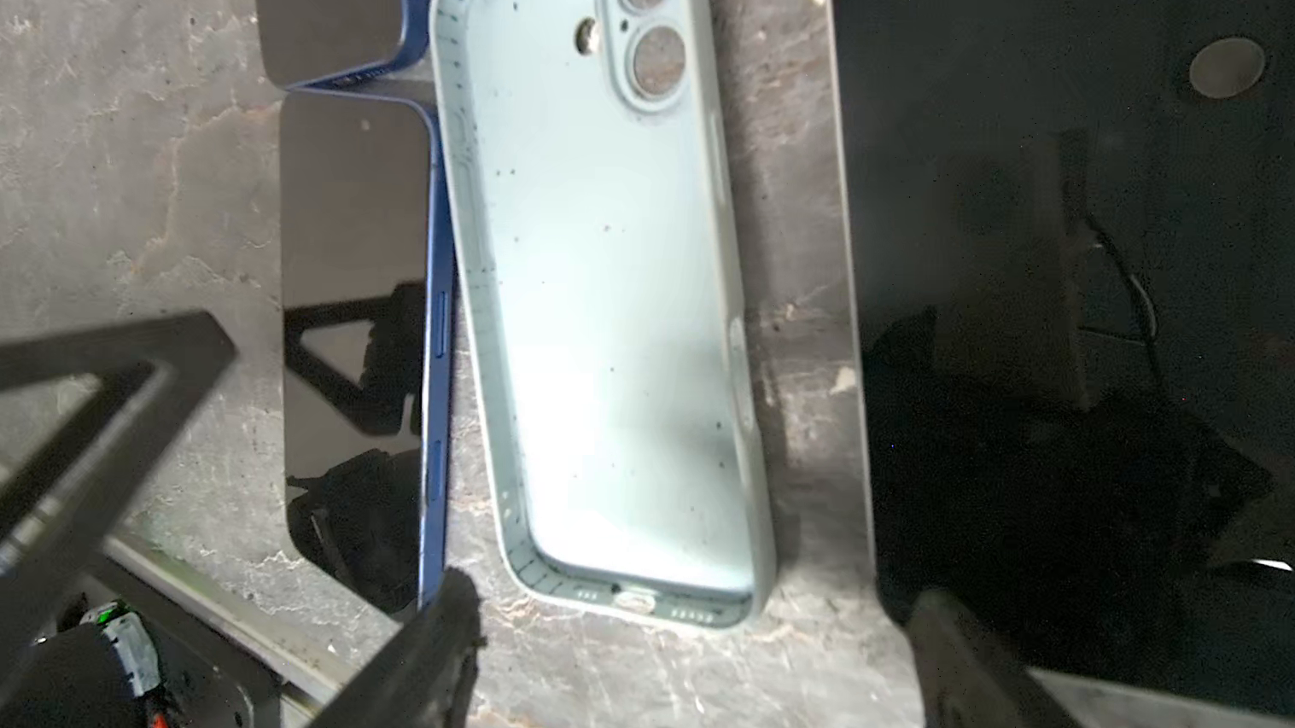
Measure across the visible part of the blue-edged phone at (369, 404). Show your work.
Physical size ≈ 15.1 cm
Opposite edges: (365, 94), (373, 602)
Size in pixels = √((373 − 365)² + (602 − 94)²) = 508 px
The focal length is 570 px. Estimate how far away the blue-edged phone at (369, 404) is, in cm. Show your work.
Depth = focal length × physical size / size in pixels = 570 × 15.1 / 508 = 16.9 cm
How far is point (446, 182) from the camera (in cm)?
15.3
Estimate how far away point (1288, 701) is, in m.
0.083
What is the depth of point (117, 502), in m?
0.127
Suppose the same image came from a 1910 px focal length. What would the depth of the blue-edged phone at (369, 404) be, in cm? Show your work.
Depth = focal length × physical size / size in pixels = 1910 × 15.1 / 508 = 56.8 cm
